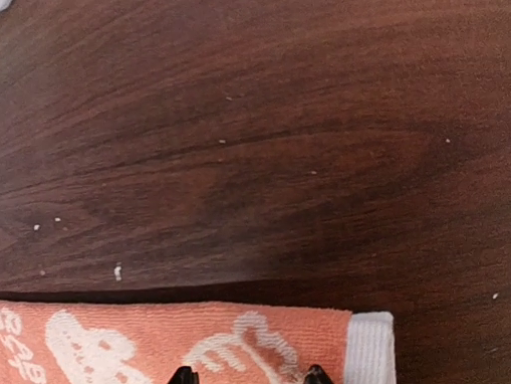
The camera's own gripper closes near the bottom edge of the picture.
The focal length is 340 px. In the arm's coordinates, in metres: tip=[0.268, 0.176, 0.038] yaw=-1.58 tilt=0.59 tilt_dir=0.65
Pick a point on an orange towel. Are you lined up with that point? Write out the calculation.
Orange towel: pixel (48, 372)
Going straight down, the gripper lands at: (270, 357)
Error right in the picture ≈ -0.134 m
Error up in the picture ≈ -0.041 m
Picture right, in the arm's axes = (cos(yaw), sin(yaw)) = (cos(-1.58), sin(-1.58)) = (-0.009, -1.000)
Picture up, in the arm's axes = (-sin(yaw), cos(yaw)) = (1.000, -0.009)
Move = error right * picture right + error up * picture up = -0.134 * (-0.009, -1.000) + (-0.041) * (1.000, -0.009) = (-0.040, 0.134) m
New position = tip + move = (0.268, 0.176) + (-0.040, 0.134) = (0.228, 0.310) m
Length of the move = sqrt((-0.040)^2 + 0.134^2) = 0.140 m
Lined up (within 0.02 m)? 0.140 >= 0.02, so no
